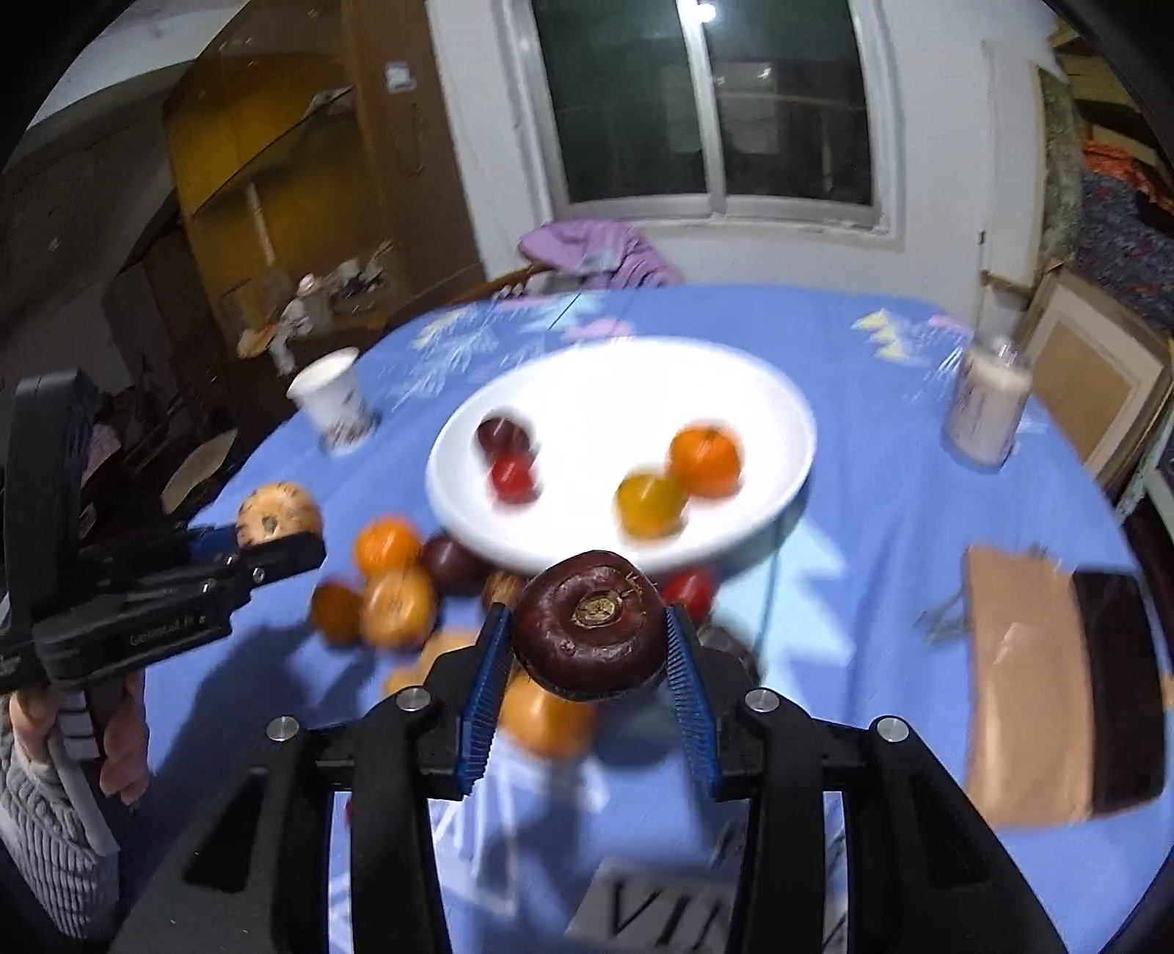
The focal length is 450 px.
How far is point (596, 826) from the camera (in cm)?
14.9
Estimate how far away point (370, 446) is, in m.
0.399
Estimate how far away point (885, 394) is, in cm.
33.7
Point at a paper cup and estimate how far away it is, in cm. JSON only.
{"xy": [328, 392], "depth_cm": 35.4}
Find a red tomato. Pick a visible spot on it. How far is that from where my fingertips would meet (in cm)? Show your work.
Where the fingertips would meet: at (593, 625), depth ≈ 12.9 cm
Red tomato: at (695, 588), depth ≈ 20.4 cm
Ahead = object depth - fingertip depth = 20.4 - 12.9 = 7.5 cm
Right of the fingertips ≈ 4.8 cm
Down from the fingertips ≈ 0.4 cm
Straight-line distance = sqrt(ahead^2 + right^2 + down^2) = sqrt(7.5^2 + 4.8^2 + 0.4^2) = 8.9 cm
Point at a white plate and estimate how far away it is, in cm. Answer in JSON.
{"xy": [605, 409], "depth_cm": 36.2}
